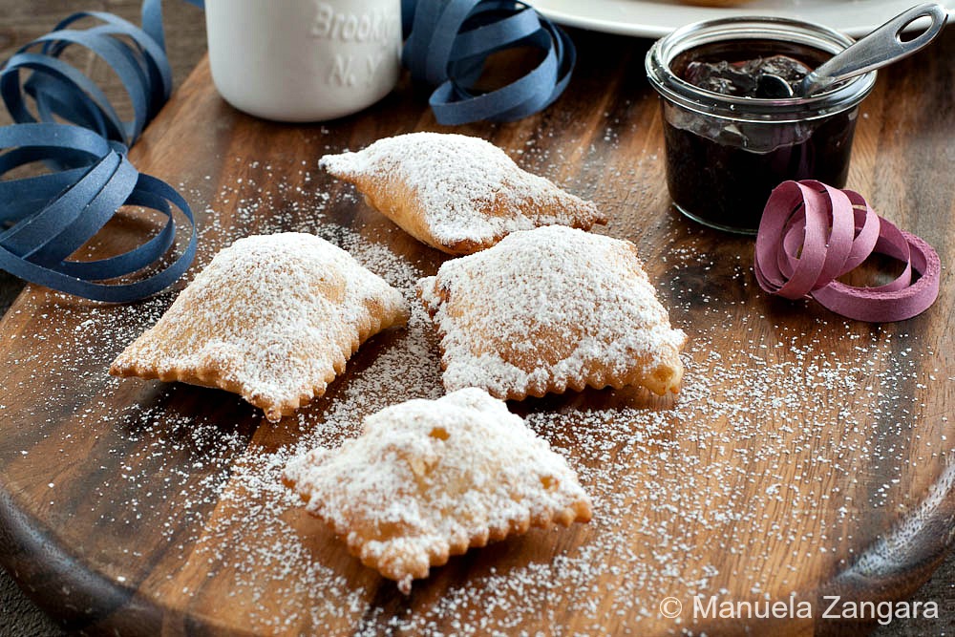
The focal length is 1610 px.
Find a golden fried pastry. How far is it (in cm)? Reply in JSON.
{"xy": [435, 483], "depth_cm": 38.7}
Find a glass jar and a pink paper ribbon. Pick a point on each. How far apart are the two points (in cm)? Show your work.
Glass jar: pixel (749, 128), depth ~ 48.2 cm
Pink paper ribbon: pixel (838, 248), depth ~ 46.1 cm
Difference across the image ~ 4.3 cm
Depth difference = 48.2 - 46.1 = 2.1 cm
Total distance = sqrt(difference across the image**2 + depth difference**2) = sqrt(4.3**2 + 2.1**2) = 4.8 cm
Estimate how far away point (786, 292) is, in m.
0.465
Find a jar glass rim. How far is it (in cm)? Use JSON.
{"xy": [753, 104], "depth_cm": 47.1}
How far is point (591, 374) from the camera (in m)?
0.428
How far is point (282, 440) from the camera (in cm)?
42.4
